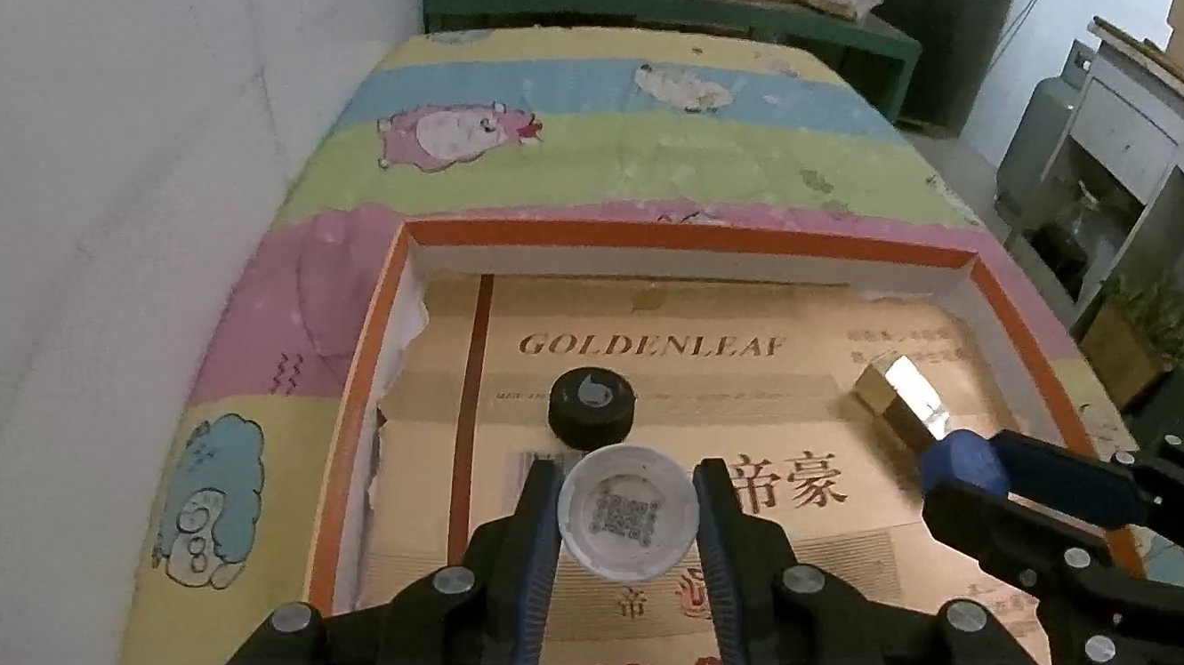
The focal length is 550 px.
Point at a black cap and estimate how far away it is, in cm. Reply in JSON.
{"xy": [591, 407], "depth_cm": 18.3}
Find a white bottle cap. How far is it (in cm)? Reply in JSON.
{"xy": [626, 511], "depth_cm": 12.1}
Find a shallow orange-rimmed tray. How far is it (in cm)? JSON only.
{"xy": [682, 236], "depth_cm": 24.4}
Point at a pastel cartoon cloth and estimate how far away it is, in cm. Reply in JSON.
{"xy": [638, 140], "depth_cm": 35.9}
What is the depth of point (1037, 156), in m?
1.17
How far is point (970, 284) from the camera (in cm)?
26.4
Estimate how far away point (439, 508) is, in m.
0.16
